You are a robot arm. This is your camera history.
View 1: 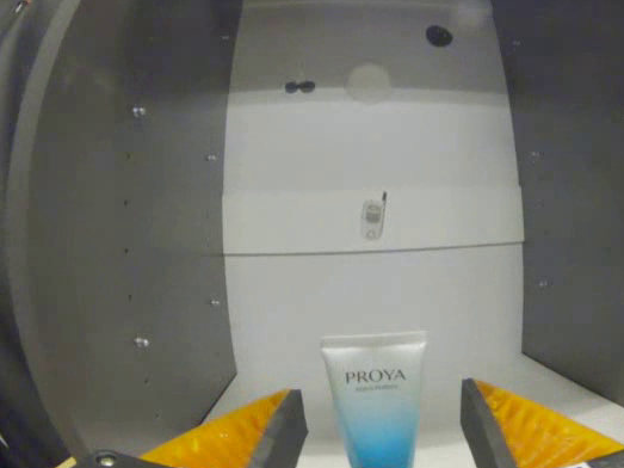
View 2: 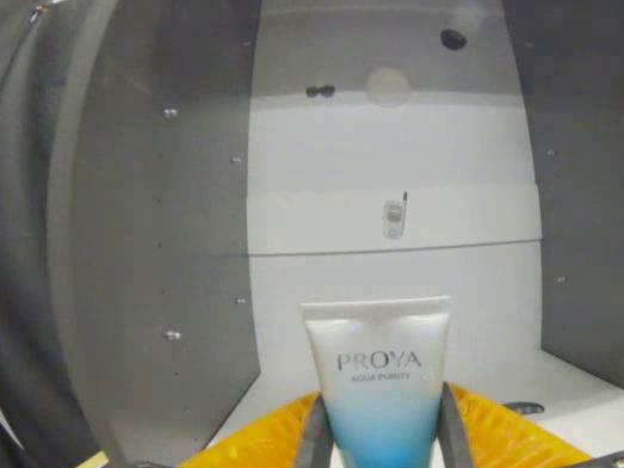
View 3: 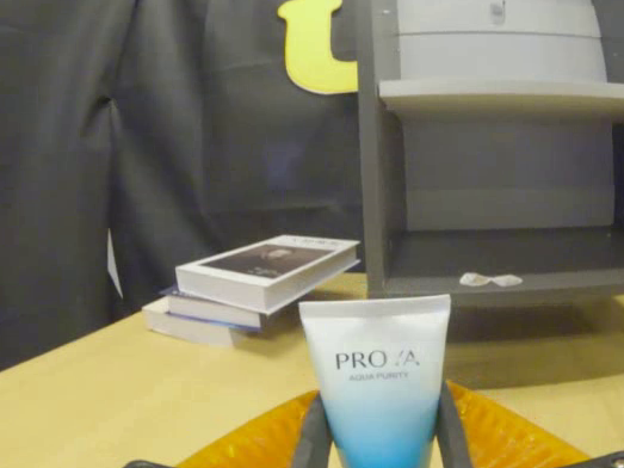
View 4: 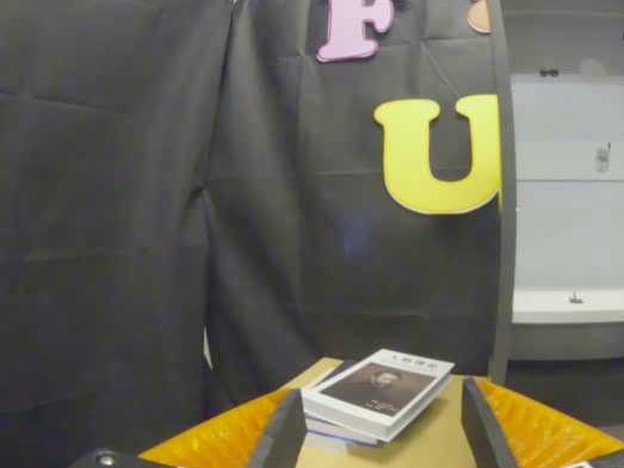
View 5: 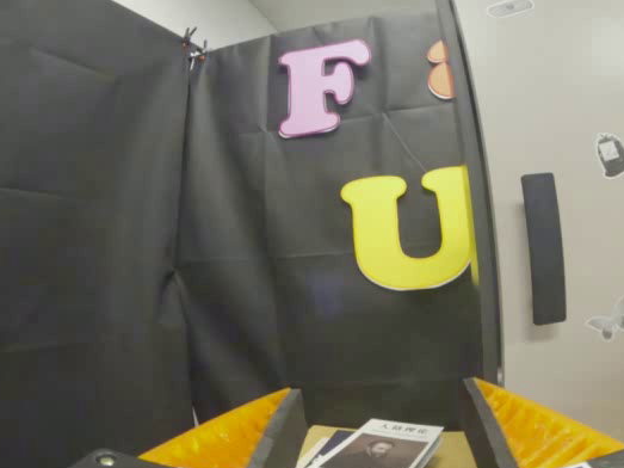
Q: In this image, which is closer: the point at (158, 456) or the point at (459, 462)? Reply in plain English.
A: The point at (158, 456), by the look of it.
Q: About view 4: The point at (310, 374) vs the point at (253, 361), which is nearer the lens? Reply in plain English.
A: It's the point at (310, 374).
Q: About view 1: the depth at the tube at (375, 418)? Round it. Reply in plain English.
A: 7 in, roughly.
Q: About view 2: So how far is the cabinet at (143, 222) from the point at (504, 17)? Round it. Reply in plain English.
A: It comes to 8 in.
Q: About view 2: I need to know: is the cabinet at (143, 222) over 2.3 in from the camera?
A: yes
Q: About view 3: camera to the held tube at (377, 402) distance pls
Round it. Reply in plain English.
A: Roughly 4 in.
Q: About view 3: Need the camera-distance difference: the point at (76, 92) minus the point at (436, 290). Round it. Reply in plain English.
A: The point at (76, 92) is farther by 7 in.
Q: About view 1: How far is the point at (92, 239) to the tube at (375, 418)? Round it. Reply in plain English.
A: 7 in or so.
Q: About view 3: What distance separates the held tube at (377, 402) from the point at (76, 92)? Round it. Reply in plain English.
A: Looks like 15 in.
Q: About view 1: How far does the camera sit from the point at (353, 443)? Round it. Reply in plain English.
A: I'd say 7 in.
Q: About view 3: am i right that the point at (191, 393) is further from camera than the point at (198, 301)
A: no
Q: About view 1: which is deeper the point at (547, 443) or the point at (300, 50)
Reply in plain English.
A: The more distant is the point at (300, 50).
